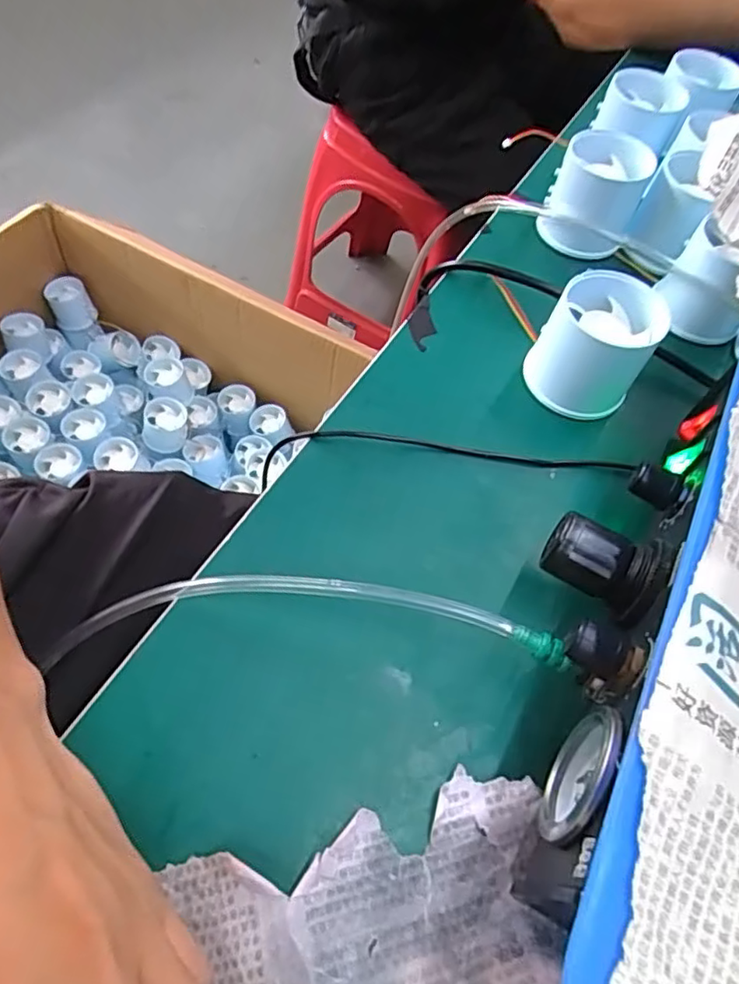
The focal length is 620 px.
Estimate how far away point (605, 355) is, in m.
0.289
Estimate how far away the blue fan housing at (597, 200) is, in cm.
38.8
